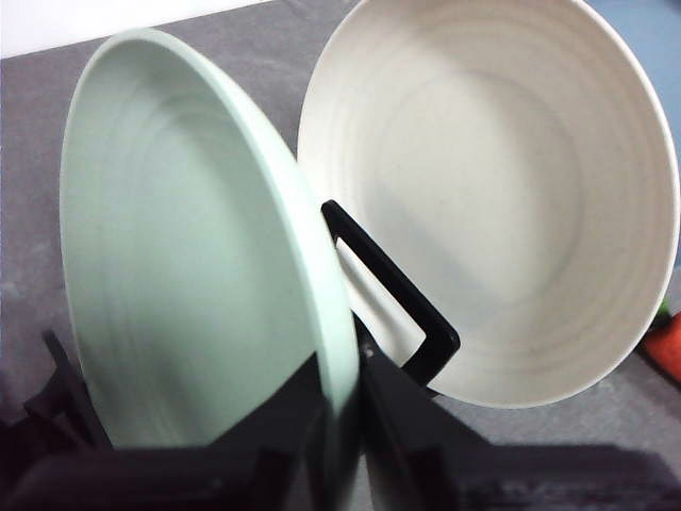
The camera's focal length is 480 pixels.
lens-to-green plate seen at x=182, y=266 distance - 0.195 metres
spatial distance pixel x=317, y=19 to the green plate seen at x=182, y=266 - 0.437 metres
pixel x=16, y=170 depth - 0.355 metres
pixel x=496, y=243 depth from viewpoint - 0.233 metres
more remote of pixel x=193, y=82 and pixel x=317, y=19 - pixel x=317, y=19
pixel x=602, y=385 distance from viewpoint - 0.320 metres
true distance pixel x=441, y=375 to pixel x=193, y=82 - 0.186 metres
